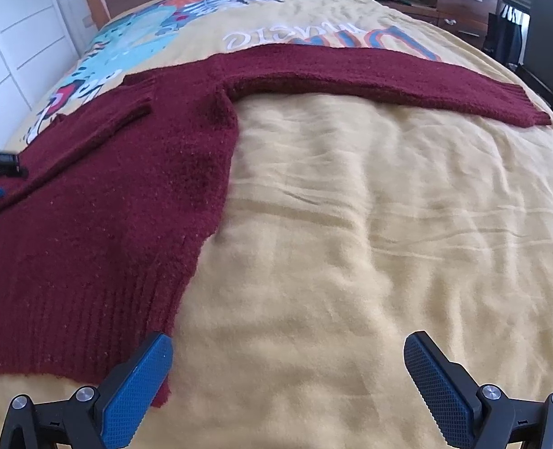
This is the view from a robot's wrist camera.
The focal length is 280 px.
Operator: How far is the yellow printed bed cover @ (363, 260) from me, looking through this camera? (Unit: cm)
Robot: 16.6 cm
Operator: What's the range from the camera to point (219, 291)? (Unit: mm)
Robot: 167 mm
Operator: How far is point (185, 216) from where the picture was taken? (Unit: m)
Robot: 0.187 m
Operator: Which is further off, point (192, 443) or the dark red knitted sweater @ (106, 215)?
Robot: the dark red knitted sweater @ (106, 215)
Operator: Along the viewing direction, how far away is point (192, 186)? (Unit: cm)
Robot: 21.1 cm
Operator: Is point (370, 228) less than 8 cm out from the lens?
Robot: no
